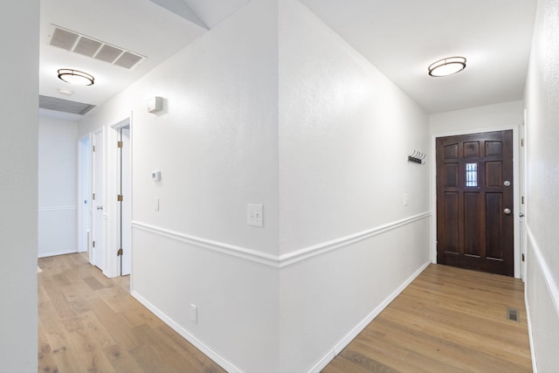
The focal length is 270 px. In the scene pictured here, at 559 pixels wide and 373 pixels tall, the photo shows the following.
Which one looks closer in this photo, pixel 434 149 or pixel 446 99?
pixel 446 99

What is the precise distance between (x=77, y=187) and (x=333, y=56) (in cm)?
534

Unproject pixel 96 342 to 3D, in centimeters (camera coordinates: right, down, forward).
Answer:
(-149, 127, 223)

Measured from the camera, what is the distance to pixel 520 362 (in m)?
1.99

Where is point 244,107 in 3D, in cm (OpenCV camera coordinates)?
(-22, -52, 178)

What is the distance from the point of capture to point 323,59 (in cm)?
199

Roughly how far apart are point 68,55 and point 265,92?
2089mm

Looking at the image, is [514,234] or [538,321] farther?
[514,234]

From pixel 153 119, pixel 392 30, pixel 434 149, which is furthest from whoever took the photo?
pixel 434 149

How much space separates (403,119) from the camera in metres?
3.41

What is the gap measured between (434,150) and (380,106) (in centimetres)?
216

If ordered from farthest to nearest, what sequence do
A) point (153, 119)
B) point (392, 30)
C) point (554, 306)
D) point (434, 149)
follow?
point (434, 149) → point (153, 119) → point (392, 30) → point (554, 306)

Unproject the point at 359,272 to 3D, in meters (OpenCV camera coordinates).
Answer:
(0.70, 0.75, 2.40)

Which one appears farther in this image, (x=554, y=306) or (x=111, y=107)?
(x=111, y=107)

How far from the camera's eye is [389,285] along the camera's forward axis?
296 centimetres

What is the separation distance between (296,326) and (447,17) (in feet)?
7.73

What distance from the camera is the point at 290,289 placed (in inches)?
65.9

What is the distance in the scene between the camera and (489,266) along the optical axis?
3951 millimetres

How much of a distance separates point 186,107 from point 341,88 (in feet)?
4.25

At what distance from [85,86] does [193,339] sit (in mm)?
3080

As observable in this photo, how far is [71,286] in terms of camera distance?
11.2 ft

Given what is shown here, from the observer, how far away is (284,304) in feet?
5.32

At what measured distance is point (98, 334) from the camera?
235 centimetres
